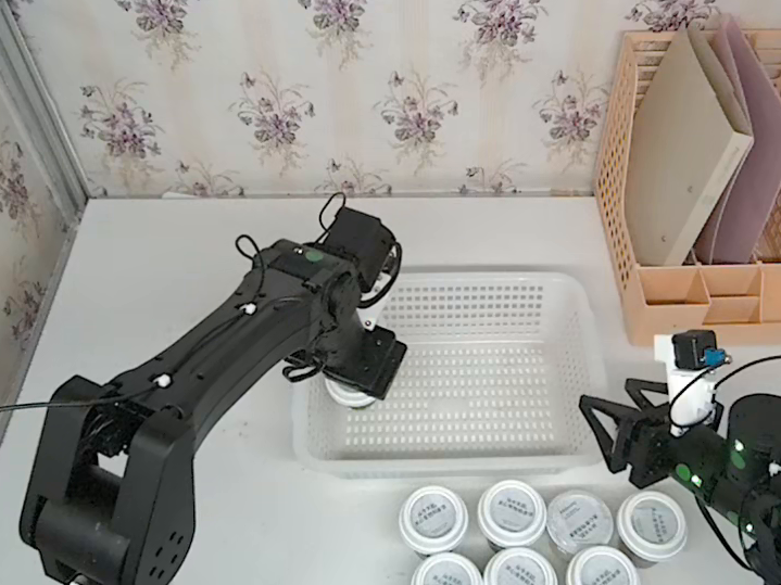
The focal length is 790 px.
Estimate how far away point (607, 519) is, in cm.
84.7
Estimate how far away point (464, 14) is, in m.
1.062
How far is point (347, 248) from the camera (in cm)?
73.5
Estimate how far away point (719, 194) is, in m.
0.934
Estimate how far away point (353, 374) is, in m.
0.813
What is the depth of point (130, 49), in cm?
107.5
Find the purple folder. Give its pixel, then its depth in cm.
(732, 236), 106.5 cm
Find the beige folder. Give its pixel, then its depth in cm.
(684, 123), 101.3 cm
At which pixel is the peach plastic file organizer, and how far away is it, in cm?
(729, 164), 90.1 cm
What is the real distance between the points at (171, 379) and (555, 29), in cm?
76.5
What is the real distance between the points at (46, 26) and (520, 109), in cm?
66.0
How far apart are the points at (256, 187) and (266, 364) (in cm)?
69.8
